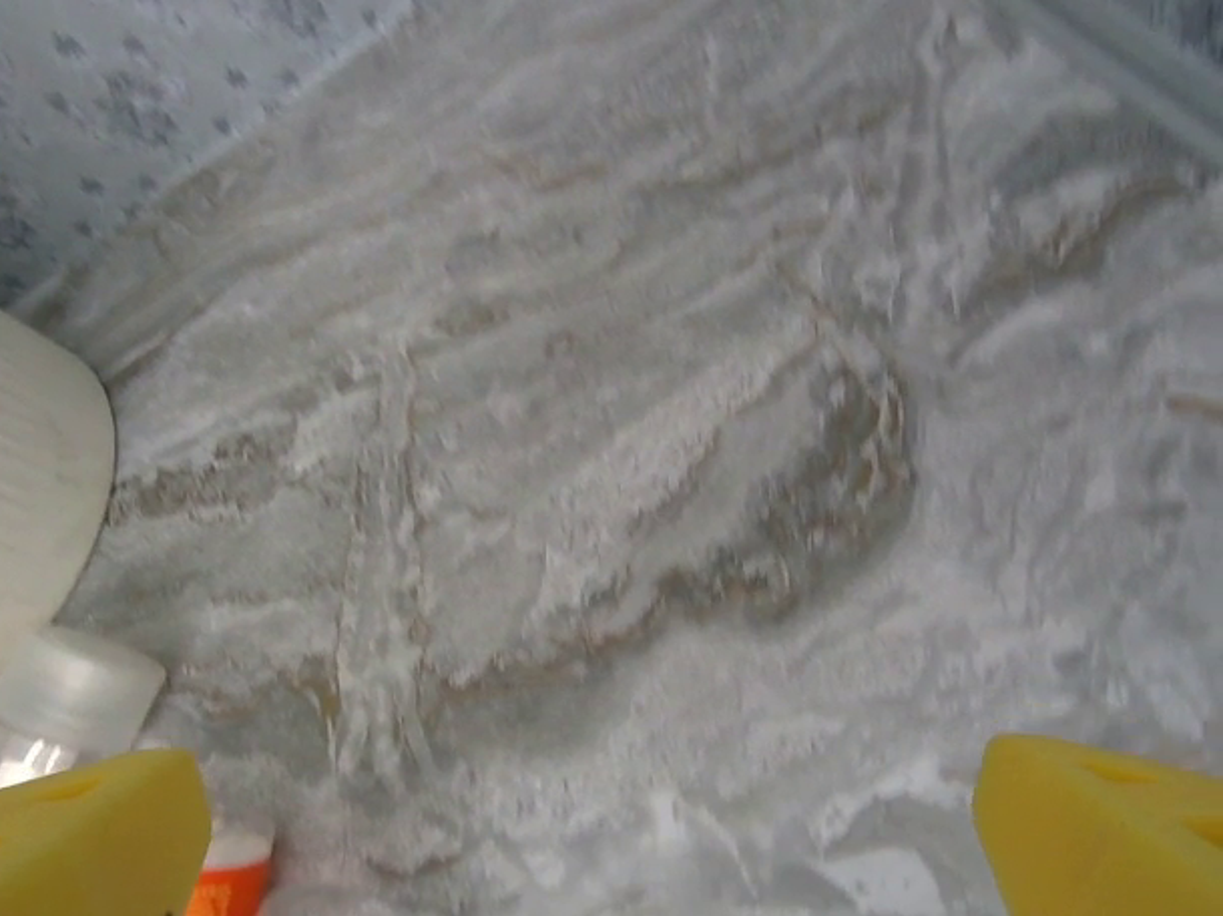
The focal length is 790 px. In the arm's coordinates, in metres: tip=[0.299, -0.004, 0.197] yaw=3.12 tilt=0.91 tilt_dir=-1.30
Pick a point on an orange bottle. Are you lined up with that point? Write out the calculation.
Orange bottle: pixel (219, 914)
Spot straight below the gripper: (794, 802)
Error right in the image ≈ -0.184 m
Error up in the image ≈ -0.031 m
Image right, in the arm's axes = (cos(yaw), sin(yaw)) = (cos(3.12), sin(3.12)) = (-1.000, 0.022)
Image up, in the arm's axes = (-sin(yaw), cos(yaw)) = (-0.022, -1.000)
Move = error right × image right + error up × image up = -0.184 × (-1.000, 0.022) + (-0.031) × (-0.022, -1.000) = (0.185, 0.027) m
Target = tip + move = (0.299, -0.004) + (0.185, 0.027) = (0.484, 0.023) m
Length of the move = √(0.185² + 0.027²) = 0.187 m
Lined up (within 0.02 m)? 0.187 ≥ 0.02, so no
